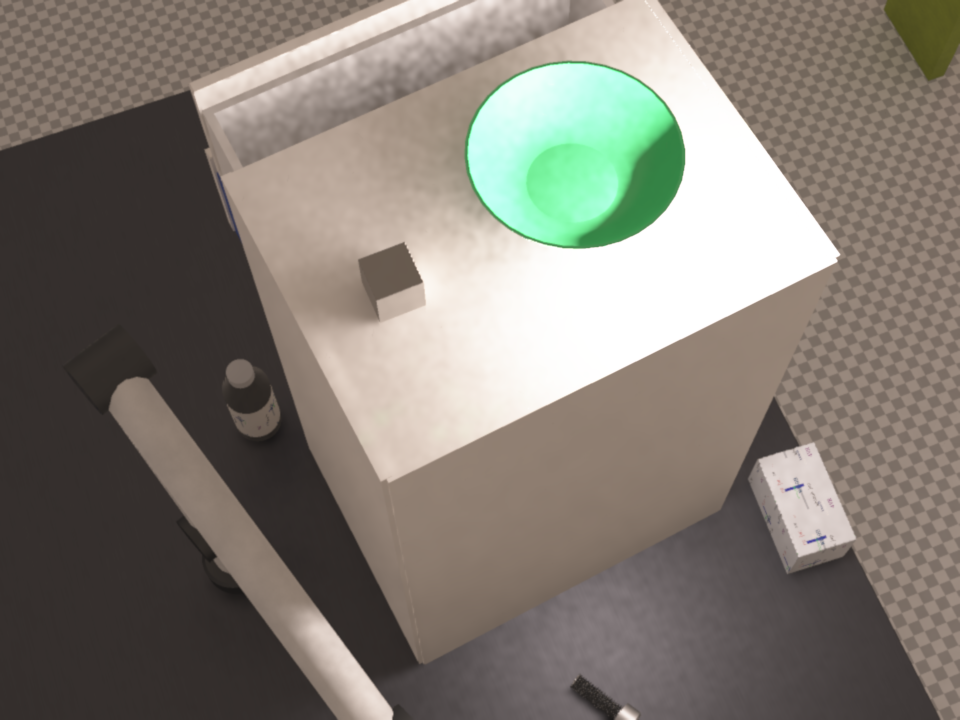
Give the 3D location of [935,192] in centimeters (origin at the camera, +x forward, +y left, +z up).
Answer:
(292.8, -93.8, 34.5)

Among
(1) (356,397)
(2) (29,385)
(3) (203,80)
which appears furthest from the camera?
(2) (29,385)

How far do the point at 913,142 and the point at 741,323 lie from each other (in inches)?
79.69

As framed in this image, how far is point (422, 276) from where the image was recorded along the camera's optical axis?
1.11 metres

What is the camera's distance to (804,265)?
1.11 meters

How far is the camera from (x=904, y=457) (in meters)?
2.69

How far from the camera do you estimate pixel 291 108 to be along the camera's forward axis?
126.7 centimetres

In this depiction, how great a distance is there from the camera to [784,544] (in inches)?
63.93

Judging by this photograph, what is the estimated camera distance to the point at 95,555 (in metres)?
1.66

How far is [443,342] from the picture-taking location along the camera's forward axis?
1.09m

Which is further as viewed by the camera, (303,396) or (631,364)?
(303,396)

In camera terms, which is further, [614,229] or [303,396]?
[303,396]

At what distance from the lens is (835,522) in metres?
1.60

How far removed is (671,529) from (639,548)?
4.3cm

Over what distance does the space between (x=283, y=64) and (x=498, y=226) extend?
25.4 centimetres

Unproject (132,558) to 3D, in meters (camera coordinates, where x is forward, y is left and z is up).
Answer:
(1.659, 0.406, -0.232)

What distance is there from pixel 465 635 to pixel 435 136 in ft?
2.12

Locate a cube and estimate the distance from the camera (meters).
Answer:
(392, 282), 1.065 meters

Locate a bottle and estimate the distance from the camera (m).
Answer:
(251,401), 1.620 m
